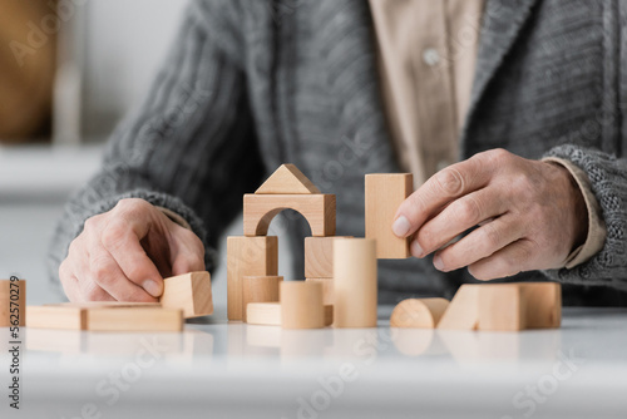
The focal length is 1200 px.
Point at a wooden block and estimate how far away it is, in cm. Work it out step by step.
Pixel: (134, 319)
Opposite edges: (87, 319), (182, 319)
Apparent size = 182 − 87 = 95 px
Real size ≈ 6.2 cm
Distance = focal length × real size ÷ apparent size = 1200 × 6.2 ÷ 95 = 78.3 cm
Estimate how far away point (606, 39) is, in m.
1.114
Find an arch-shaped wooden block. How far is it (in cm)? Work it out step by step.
Pixel: (295, 202)
Opposite edges: (243, 212), (334, 211)
Apparent size = √((334 − 243)² + (212 − 211)²) = 91 px
Real size ≈ 6.3 cm
Distance = focal length × real size ÷ apparent size = 1200 × 6.3 ÷ 91 = 83.1 cm
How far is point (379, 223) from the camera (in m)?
0.828
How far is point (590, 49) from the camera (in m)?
1.124
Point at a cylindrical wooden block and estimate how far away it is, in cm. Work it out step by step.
Pixel: (355, 282)
Opposite edges: (354, 326), (355, 238)
Apparent size = √((355 − 354)² + (326 − 238)²) = 88 px
Real size ≈ 5.9 cm
Distance = focal length × real size ÷ apparent size = 1200 × 5.9 ÷ 88 = 80.5 cm
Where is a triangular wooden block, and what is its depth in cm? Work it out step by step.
Pixel: (287, 182)
Opposite edges: (255, 191), (311, 182)
Apparent size = √((311 − 255)² + (191 − 182)²) = 57 px
Real size ≈ 4.0 cm
Distance = focal length × real size ÷ apparent size = 1200 × 4.0 ÷ 57 = 84.2 cm
